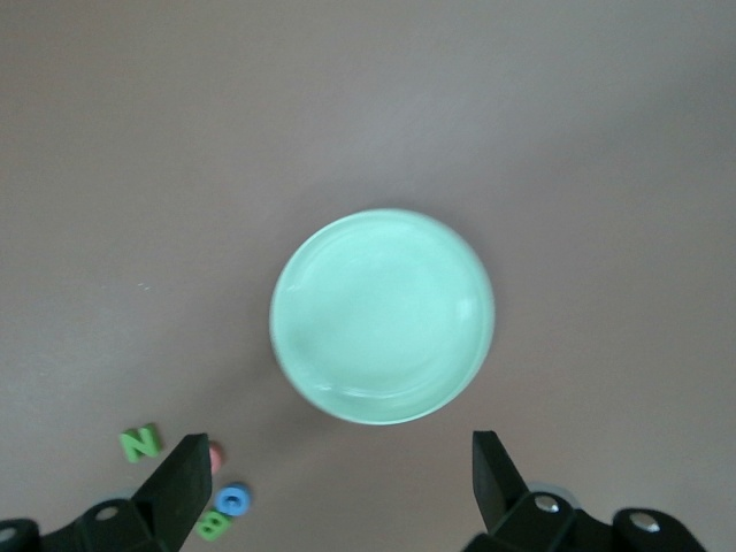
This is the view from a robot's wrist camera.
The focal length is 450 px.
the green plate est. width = 0.200 meters.
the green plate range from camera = 0.420 meters.
